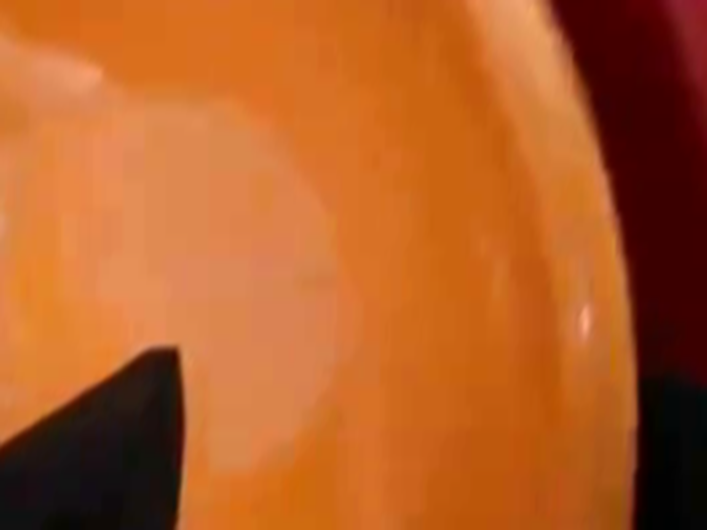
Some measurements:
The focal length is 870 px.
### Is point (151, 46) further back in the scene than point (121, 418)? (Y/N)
Y

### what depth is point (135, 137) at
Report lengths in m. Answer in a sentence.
Point (135, 137) sits about 0.140 m away.

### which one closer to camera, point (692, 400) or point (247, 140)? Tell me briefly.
Point (692, 400), I think.

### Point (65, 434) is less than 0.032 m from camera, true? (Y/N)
N

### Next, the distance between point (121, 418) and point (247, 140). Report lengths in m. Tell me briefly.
Best guess: 0.064 m.

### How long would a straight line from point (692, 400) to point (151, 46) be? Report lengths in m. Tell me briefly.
approx 0.093 m

